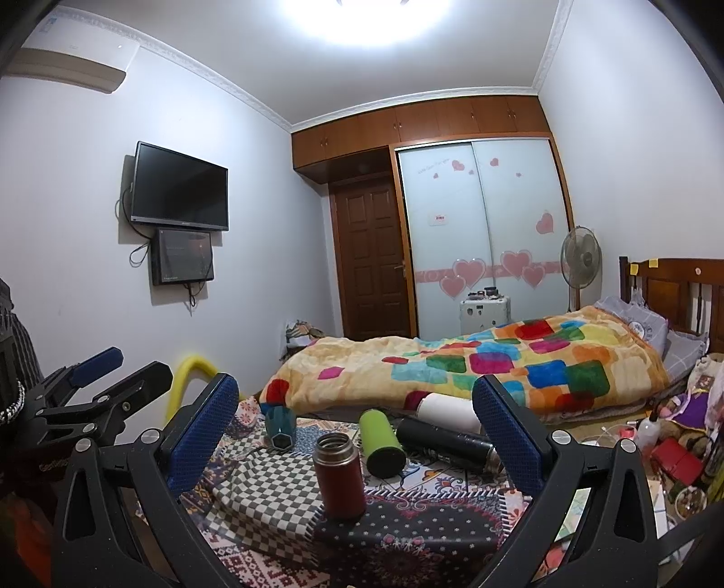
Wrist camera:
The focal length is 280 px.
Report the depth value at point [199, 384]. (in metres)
1.41 m.
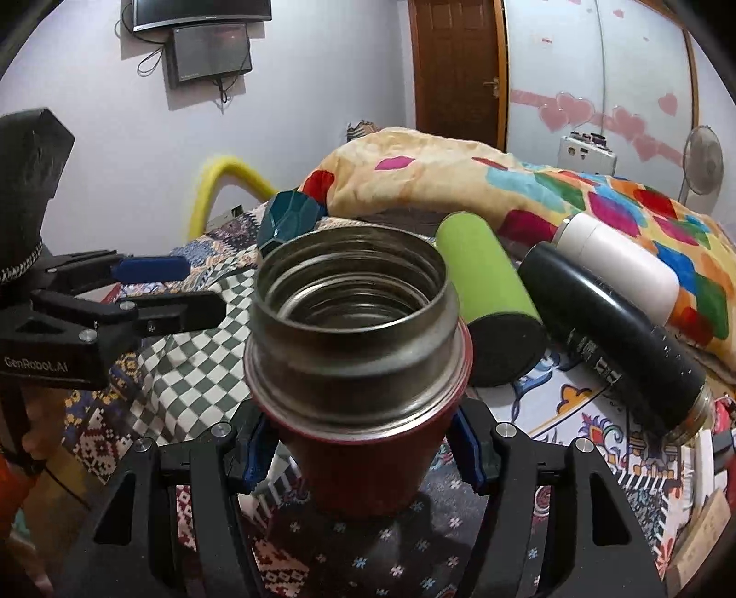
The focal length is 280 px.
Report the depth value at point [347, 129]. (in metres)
1.76 m.
